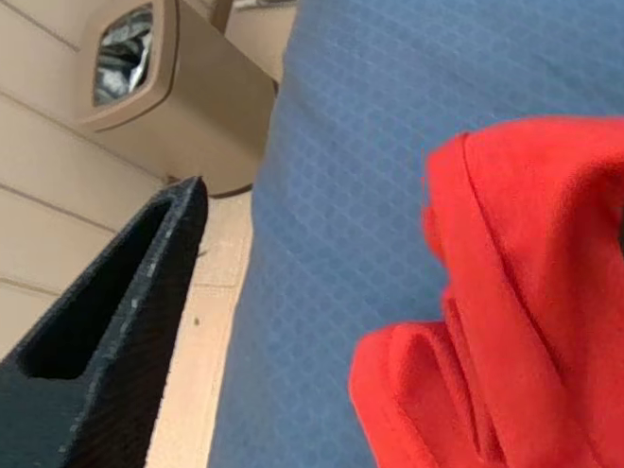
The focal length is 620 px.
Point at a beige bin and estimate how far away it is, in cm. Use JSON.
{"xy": [165, 93], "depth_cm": 86.0}
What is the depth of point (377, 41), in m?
0.259
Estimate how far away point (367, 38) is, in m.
0.263
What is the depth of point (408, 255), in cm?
23.2
